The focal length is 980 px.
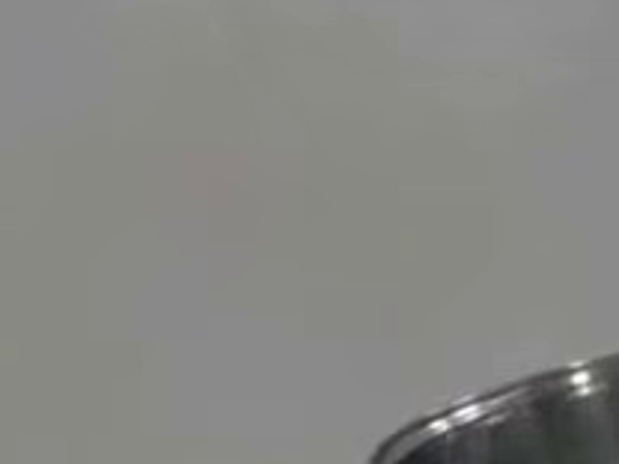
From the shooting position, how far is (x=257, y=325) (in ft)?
2.25

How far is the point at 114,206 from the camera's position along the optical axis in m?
0.66

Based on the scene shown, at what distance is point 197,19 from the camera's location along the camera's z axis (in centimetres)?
67.1

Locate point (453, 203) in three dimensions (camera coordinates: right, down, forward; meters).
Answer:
(0.100, -0.019, 0.711)

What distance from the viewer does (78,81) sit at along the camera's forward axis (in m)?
0.66

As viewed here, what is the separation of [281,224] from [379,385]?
0.14 m

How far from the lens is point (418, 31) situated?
0.70m

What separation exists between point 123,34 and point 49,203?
4.88 inches

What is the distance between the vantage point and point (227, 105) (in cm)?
67.7

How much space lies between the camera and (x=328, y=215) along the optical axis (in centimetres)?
69.3

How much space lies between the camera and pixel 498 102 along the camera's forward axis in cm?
71.5

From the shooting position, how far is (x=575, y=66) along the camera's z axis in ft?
2.38

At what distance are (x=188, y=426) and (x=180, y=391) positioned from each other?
0.03m

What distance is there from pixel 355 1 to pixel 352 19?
12mm

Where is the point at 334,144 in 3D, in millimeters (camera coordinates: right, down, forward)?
(15, -60, 693)

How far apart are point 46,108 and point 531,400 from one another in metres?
0.36

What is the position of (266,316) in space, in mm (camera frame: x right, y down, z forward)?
(-32, 60, 686)

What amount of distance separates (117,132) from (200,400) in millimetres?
193
